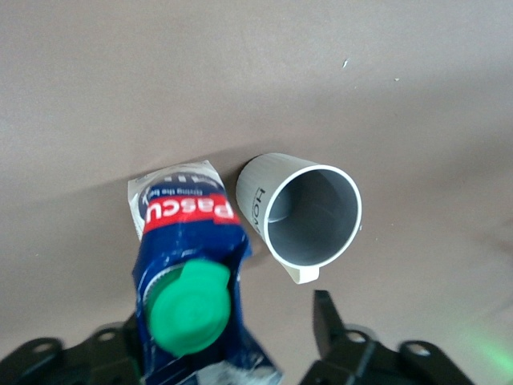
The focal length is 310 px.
the cup forward offset from the gripper tips along the approach axis = 16.0 cm
in-plane offset from the gripper axis to the cup = 5.4 cm to the right, 4.0 cm up
sideways move to the green cap = 1.6 cm to the left
TCP vertical move in camera frame for the green cap = up
